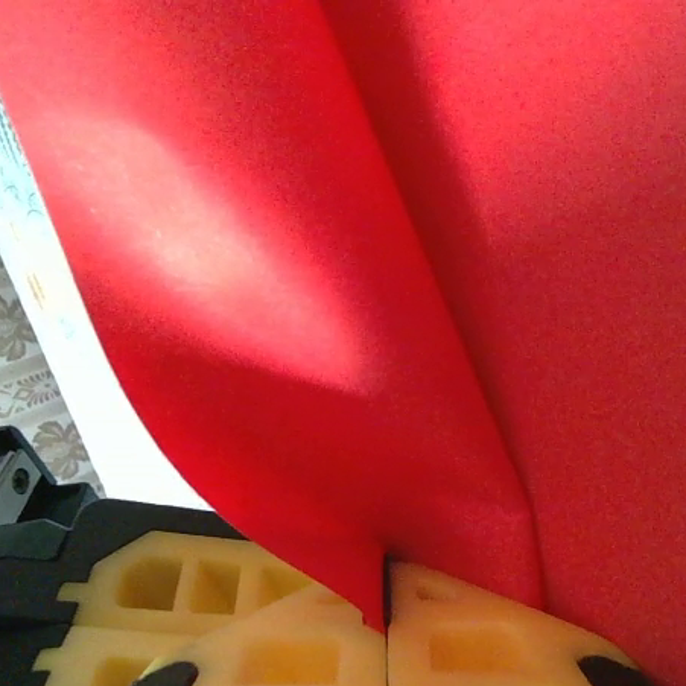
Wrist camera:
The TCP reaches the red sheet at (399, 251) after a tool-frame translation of 0 centimeters right, 5 centimeters up and 0 centimeters back.
